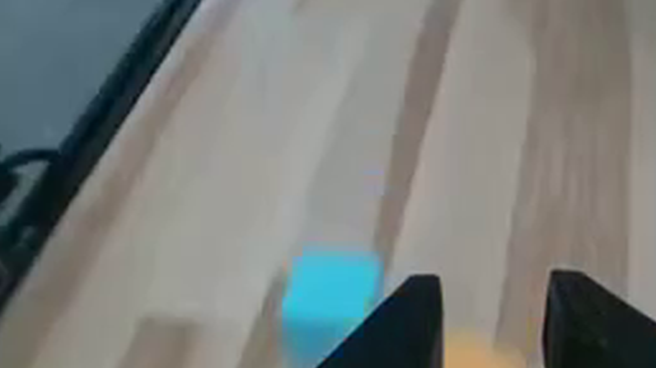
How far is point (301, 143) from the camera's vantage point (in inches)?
14.33

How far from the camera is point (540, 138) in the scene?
1.151ft

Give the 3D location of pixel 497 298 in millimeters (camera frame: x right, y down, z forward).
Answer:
(62, 41, 295)

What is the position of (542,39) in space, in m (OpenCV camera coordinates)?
(0.107, -0.072, 0.400)

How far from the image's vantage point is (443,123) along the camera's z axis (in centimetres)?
36.4

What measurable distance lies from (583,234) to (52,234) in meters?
0.21

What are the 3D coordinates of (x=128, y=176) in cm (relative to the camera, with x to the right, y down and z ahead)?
(-8.3, -0.3, 36.1)

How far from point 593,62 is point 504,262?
0.433ft

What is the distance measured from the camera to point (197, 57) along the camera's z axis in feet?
1.37

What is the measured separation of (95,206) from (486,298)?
0.542 feet

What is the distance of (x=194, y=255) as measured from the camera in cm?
32.6

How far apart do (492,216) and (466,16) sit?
0.14 metres

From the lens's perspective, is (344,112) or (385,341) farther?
(344,112)

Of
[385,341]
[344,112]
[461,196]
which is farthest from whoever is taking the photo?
[344,112]

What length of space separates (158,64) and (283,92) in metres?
0.07

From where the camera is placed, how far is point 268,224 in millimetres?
333

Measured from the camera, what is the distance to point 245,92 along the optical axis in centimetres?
39.4

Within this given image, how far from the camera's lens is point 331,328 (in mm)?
263

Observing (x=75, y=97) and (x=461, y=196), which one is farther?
(x=75, y=97)

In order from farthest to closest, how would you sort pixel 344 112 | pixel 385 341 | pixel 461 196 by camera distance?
pixel 344 112, pixel 461 196, pixel 385 341

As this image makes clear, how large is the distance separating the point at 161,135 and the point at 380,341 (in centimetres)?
30.6

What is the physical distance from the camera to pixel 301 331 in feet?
0.88

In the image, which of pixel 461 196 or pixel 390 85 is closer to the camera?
pixel 461 196
